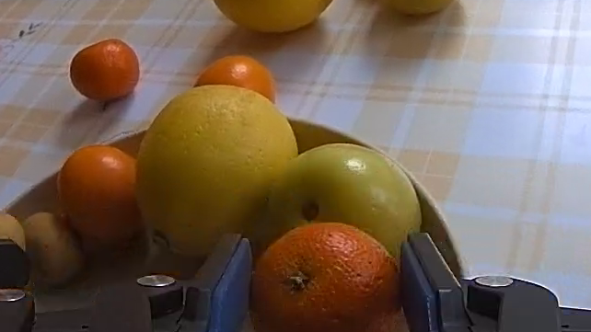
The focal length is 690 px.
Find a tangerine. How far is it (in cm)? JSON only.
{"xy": [98, 176], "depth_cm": 24.3}
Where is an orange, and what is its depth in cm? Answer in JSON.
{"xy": [323, 288], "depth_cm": 12.5}
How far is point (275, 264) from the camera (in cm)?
13.1
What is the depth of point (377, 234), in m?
0.19
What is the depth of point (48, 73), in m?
0.38
